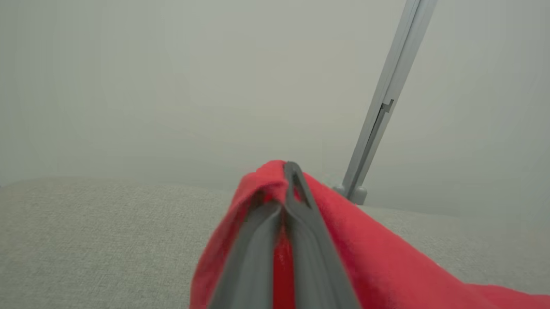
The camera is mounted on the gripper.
1. Depth of the spot at (32, 307) from the viewer? I need it in centimetres.
20 cm
2. Measure the spot at (55, 195) to the spot at (44, 287), straight line. I need it in centimetres.
16 cm
3. I want the one farther from the camera, the spot at (62, 215) or the spot at (115, 266).
the spot at (62, 215)
4. What depth would a depth sensor at the camera report for the spot at (455, 267)? I need it in centimetres.
30 cm
5. Estimate the real-world distance between the spot at (32, 307) and the spot at (115, 266). I need it in centimetres.
6 cm
6. Calculate the distance from the spot at (62, 215) to the spot at (455, 267). I need it in centimetres.
48 cm
7. What distance separates the spot at (55, 195) from the camera? I need it in centimetres.
34 cm
8. Checking: how far is the spot at (408, 182) from my camera right now? I need it in centimetres.
72 cm
